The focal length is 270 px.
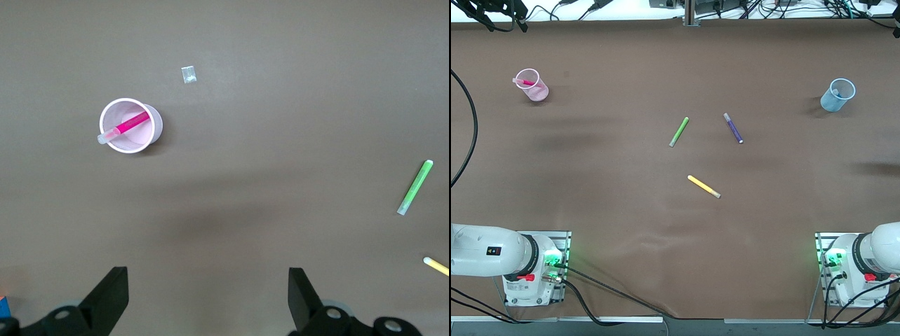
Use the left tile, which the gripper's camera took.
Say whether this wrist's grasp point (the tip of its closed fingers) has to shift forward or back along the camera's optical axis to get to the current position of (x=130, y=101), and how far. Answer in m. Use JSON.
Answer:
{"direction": "forward", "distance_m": 0.275}

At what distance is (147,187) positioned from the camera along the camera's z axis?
1.841ft

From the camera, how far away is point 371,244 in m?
0.615

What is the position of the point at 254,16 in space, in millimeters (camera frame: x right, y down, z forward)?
(52, -291, 508)

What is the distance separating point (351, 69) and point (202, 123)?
1.033 ft

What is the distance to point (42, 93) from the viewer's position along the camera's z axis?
514mm

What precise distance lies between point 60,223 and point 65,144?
0.169 metres

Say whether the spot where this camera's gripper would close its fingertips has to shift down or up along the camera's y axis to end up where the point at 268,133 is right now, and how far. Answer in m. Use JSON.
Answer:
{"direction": "up", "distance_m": 0.138}

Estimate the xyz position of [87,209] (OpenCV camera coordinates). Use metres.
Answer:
(-0.290, 0.081, 0.563)

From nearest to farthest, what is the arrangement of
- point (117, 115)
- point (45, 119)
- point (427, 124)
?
1. point (117, 115)
2. point (45, 119)
3. point (427, 124)

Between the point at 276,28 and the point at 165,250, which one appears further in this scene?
the point at 165,250

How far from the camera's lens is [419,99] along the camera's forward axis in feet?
1.826

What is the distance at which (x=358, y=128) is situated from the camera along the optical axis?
1.840 ft

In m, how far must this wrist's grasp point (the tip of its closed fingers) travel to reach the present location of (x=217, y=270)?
0.471

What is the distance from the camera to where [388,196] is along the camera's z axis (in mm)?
595

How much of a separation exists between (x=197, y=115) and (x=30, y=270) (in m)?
0.494

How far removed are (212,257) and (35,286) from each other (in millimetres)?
393

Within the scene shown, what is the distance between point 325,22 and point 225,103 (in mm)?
244

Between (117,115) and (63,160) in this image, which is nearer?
(117,115)

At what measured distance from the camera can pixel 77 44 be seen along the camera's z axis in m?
0.500

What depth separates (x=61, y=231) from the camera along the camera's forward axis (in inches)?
22.43

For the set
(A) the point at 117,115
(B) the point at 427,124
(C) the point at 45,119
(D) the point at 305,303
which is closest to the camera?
(D) the point at 305,303

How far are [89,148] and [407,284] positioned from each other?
2.551 ft

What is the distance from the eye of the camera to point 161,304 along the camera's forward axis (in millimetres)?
616

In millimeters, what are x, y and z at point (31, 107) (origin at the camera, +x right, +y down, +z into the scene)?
(-374, -123, 518)

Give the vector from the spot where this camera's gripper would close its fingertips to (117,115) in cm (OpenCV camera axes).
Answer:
(-18.6, -16.2, 31.9)

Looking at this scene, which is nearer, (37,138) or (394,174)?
(37,138)
